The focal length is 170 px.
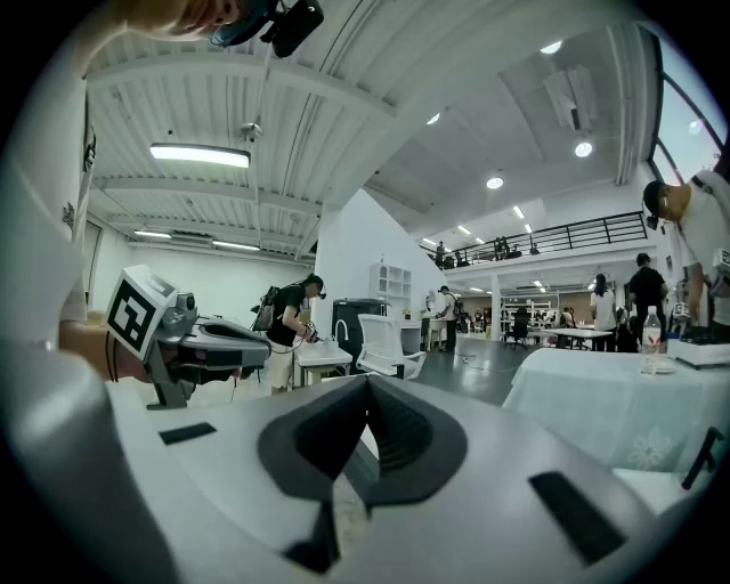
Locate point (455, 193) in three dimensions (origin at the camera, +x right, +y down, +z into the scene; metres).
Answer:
(3.566, -4.021, 6.003)

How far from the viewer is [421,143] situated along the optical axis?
4089mm

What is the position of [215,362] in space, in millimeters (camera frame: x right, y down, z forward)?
(-174, 80, 149)

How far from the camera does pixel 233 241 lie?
3.88m

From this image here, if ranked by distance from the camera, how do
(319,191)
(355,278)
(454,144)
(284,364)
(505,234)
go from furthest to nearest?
1. (505,234)
2. (454,144)
3. (355,278)
4. (319,191)
5. (284,364)

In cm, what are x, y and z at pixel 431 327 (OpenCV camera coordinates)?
(158.1, 89.1, 407.9)

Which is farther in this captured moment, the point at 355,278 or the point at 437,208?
the point at 437,208

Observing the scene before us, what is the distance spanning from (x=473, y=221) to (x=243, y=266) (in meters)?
8.74

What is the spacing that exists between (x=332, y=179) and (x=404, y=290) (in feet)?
8.93

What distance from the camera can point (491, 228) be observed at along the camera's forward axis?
646.9 centimetres

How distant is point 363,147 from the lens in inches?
53.76

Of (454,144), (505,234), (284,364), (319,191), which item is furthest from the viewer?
(505,234)

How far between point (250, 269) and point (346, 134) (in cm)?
440.1

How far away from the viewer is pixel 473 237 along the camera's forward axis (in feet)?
24.62

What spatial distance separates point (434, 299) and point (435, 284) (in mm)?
445

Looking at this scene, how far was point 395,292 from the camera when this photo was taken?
3797 mm

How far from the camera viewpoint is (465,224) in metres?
6.79

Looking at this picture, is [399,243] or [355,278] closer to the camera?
[355,278]

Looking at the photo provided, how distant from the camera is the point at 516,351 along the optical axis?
3.60 m

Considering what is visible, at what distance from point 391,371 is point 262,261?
15.745ft

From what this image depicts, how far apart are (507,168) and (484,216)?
77.38 inches

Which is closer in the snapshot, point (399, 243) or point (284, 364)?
point (284, 364)

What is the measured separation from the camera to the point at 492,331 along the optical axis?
5.22 metres
